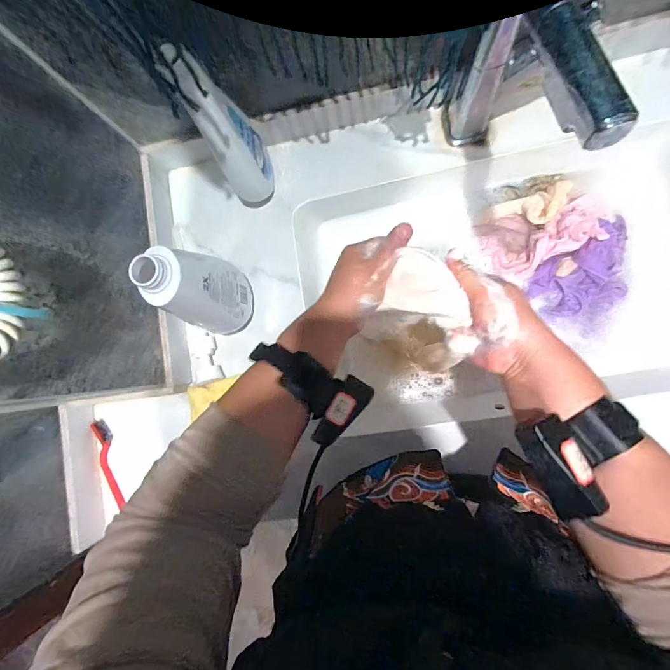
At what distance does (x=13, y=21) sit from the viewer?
13.41 inches

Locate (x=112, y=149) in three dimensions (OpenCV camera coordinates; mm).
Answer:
(-284, -237, 457)

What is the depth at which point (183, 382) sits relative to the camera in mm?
513

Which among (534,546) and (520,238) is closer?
(534,546)

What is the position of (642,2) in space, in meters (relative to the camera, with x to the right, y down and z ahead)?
(0.348, -0.376, 0.405)

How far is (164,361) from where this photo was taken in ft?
1.588

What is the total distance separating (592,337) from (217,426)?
51.1 centimetres

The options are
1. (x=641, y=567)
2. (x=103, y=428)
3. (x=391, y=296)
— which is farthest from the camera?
(x=103, y=428)

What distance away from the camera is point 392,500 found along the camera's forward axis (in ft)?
1.093

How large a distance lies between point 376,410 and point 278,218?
12.71 inches

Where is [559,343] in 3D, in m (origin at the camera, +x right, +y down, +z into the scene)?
(0.185, 0.007, 0.296)

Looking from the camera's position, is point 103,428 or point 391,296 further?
point 103,428

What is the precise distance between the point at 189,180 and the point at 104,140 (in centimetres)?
12.2

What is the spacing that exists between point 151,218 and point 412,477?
1.576 ft

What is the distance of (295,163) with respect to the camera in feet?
1.735

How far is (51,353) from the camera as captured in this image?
33.1cm

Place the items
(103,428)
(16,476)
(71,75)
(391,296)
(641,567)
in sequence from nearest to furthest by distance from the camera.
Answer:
(641,567) → (391,296) → (71,75) → (16,476) → (103,428)

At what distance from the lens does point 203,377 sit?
512 millimetres

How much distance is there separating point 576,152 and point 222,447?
2.105 ft

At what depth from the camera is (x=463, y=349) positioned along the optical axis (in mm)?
347

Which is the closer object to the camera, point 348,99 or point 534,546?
point 534,546

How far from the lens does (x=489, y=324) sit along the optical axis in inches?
12.13

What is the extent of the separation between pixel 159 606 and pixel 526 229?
602 millimetres
